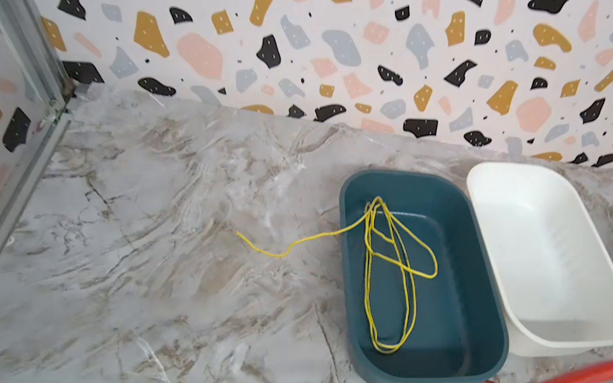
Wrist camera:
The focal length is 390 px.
> Estimate the distance from the camera to the spot at x=488, y=336. Round it.
About 37 cm.
> In the actual world, the spot at x=317, y=5 is how far from the spot at x=488, y=336? Round it.
About 42 cm.
> what's the real distance the spot at x=153, y=176 to the spot at x=92, y=357
Round it.
About 22 cm.
> What's the length of the vector from the spot at x=344, y=112 to the spot at x=304, y=316? Round it.
About 33 cm.
> What is the depth value of the spot at x=204, y=290? Round it.
About 43 cm.
